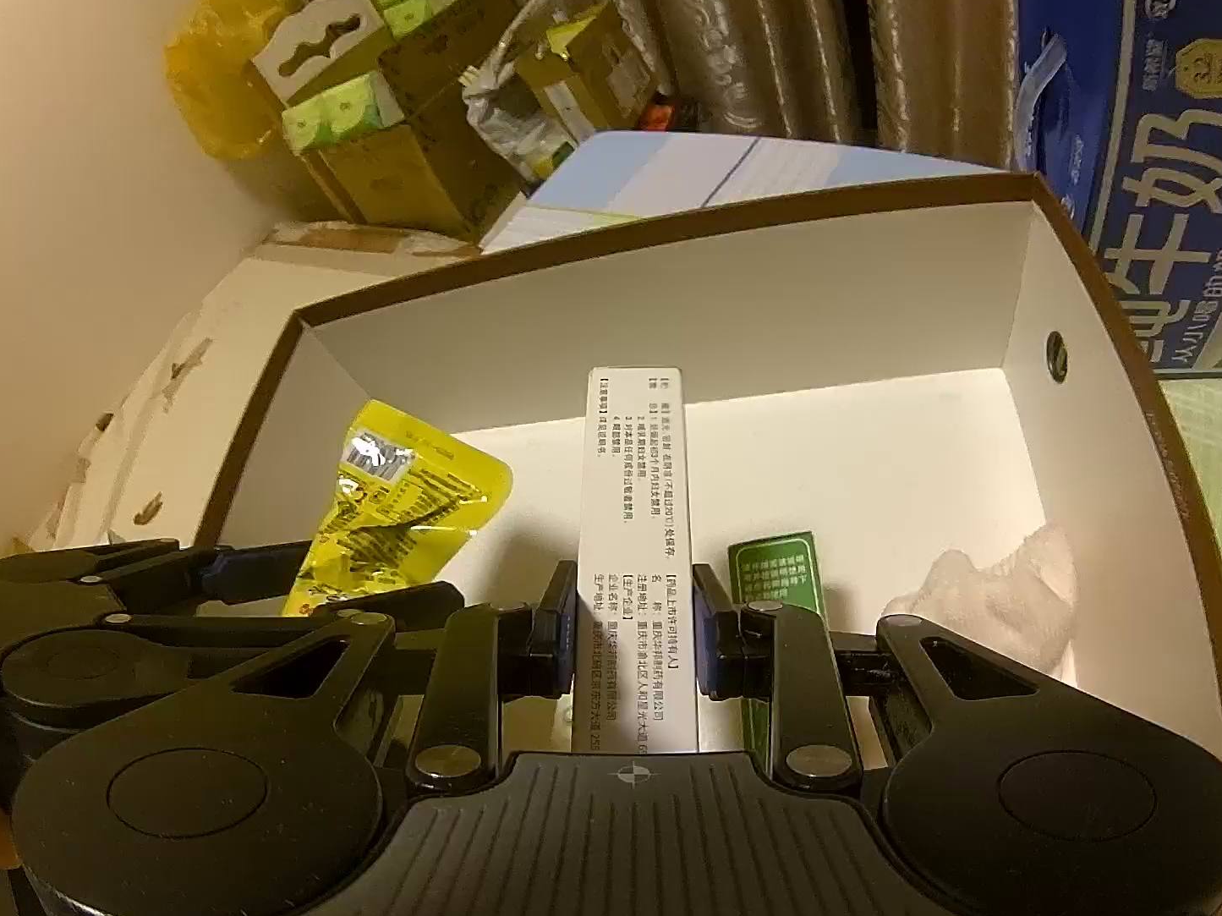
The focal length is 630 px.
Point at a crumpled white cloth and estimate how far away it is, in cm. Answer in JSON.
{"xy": [998, 594], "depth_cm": 17.5}
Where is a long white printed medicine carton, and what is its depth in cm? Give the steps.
Position in the image: (638, 544)
Edge pixels: (577, 560), (692, 560)
Size in the image = 692 − 577 = 115 px
Actual size ≈ 2.4 cm
Distance from the camera = focal length × actual size ÷ size in the image = 630 × 2.4 ÷ 115 = 13.1 cm
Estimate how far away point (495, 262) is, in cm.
25.6
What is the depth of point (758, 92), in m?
1.391
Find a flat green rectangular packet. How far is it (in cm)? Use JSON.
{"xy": [774, 578], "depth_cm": 20.6}
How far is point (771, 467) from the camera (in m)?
0.293
